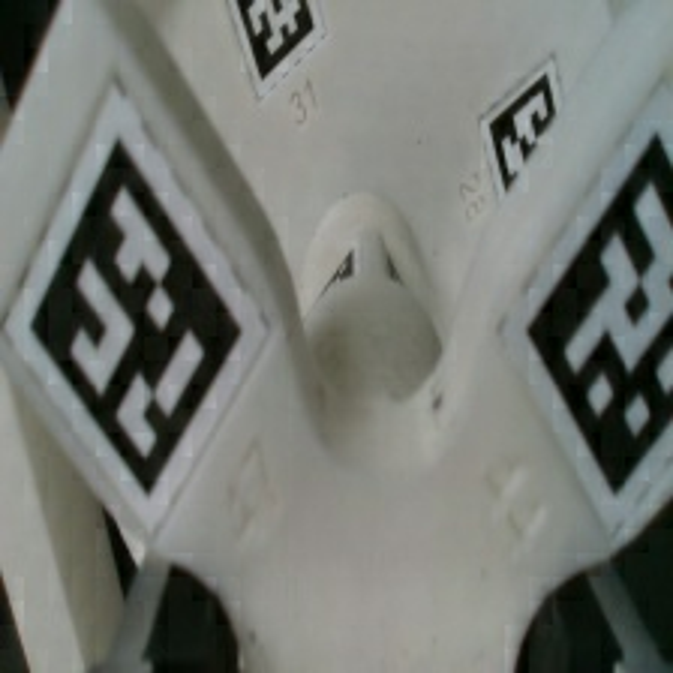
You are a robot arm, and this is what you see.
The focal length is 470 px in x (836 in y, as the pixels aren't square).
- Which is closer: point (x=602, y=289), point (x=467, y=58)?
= point (x=602, y=289)
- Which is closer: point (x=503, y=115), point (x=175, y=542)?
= point (x=175, y=542)
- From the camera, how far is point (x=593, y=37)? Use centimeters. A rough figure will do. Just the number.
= 15
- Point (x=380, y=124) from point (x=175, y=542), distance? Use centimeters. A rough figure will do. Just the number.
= 11
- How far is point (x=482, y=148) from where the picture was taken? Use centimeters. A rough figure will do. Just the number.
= 16
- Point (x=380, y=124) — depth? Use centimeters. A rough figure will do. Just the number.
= 16
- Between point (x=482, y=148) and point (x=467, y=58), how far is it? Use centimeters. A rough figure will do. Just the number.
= 2
